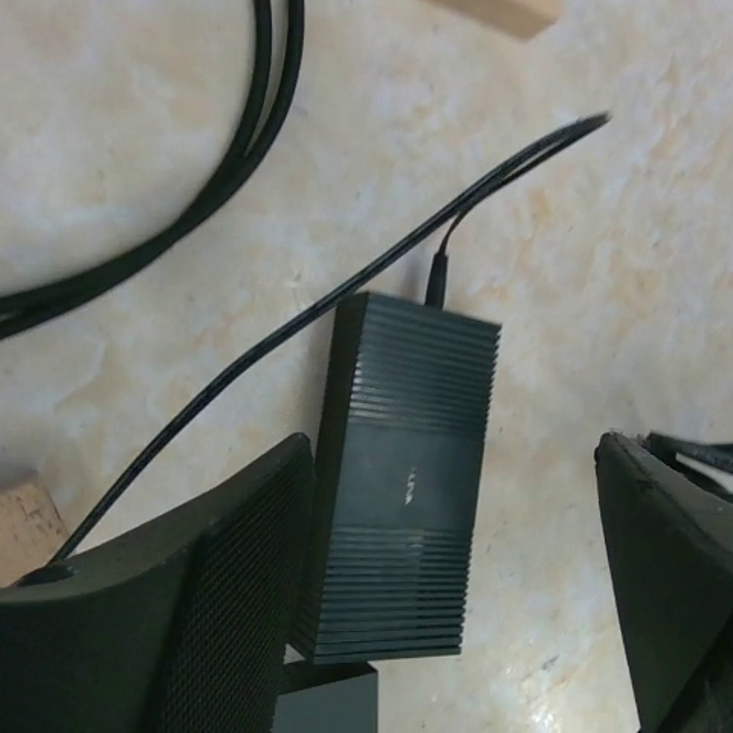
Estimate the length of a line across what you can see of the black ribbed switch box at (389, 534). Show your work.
Real size ≈ 13.7 cm
Endpoints: (373, 659), (421, 306)
Apparent size = sqrt((421 - 373)^2 + (659 - 306)^2) = 356 px
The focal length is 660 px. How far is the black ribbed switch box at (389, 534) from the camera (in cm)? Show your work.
Depth = focal length * real size / apparent size = 660 * 13.7 / 356 = 25.4 cm
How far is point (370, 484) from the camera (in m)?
0.251
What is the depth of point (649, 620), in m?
0.109
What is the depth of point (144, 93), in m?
0.236
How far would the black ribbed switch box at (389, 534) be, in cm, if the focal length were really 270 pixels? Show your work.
Depth = focal length * real size / apparent size = 270 * 13.7 / 356 = 10.4 cm
